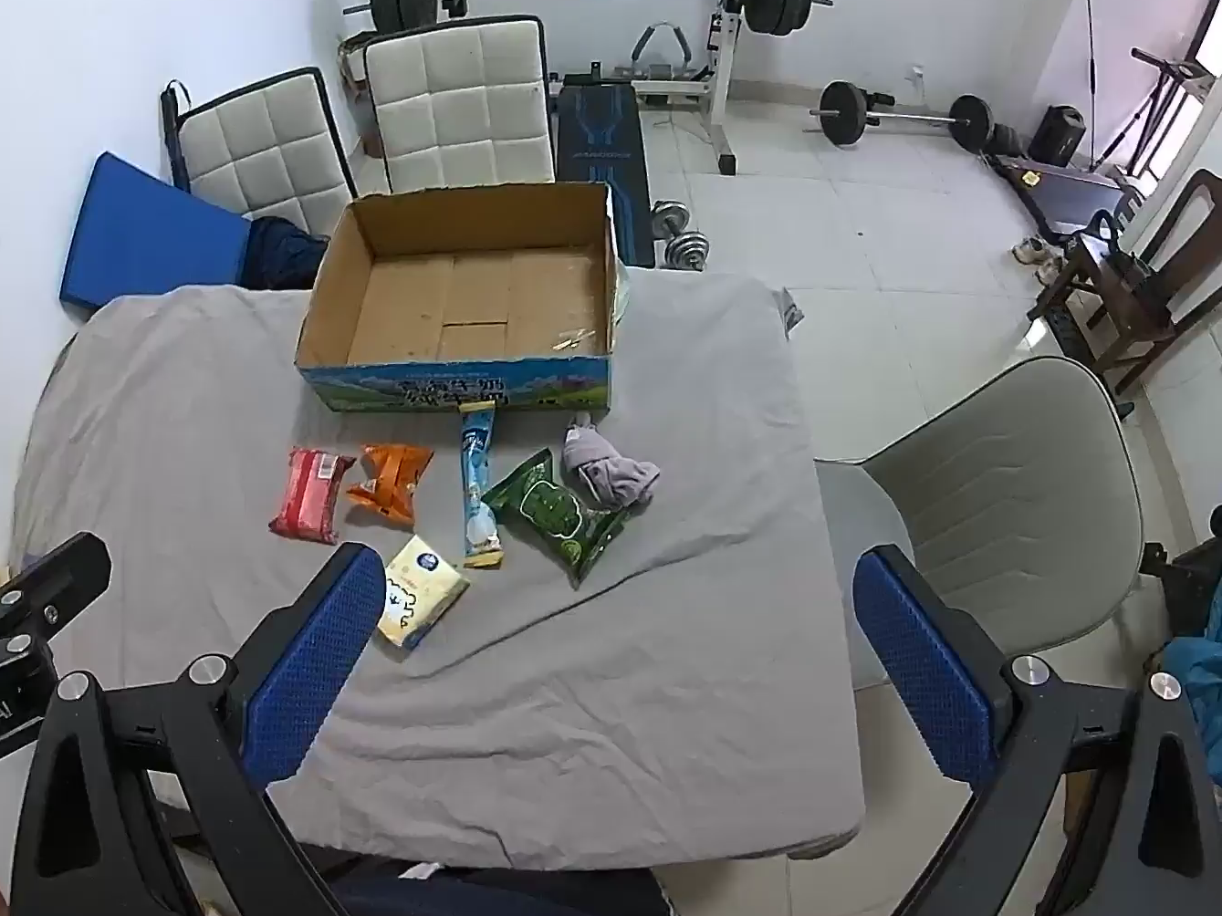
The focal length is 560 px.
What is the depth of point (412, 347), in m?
0.602
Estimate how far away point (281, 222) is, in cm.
100.6
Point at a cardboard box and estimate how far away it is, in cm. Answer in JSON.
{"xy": [448, 296], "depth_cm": 64.1}
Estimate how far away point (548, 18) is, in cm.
173.6
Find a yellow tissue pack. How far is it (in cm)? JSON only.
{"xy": [423, 585], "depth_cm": 43.3}
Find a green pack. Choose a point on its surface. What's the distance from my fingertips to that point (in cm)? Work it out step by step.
Where the fingertips would meet: at (628, 538), depth ≈ 12.9 cm
Green pack: at (529, 494), depth ≈ 48.5 cm
Ahead = object depth − fingertip depth = 48.5 − 12.9 = 35.6 cm
Right of the fingertips ≈ -8.4 cm
Down from the fingertips ≈ 6.1 cm
Straight-line distance = √(ahead² + right² + down²) = √(35.6² + (-8.4)² + 6.1²) = 37.1 cm
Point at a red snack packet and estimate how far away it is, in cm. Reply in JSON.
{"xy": [316, 473], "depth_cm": 49.7}
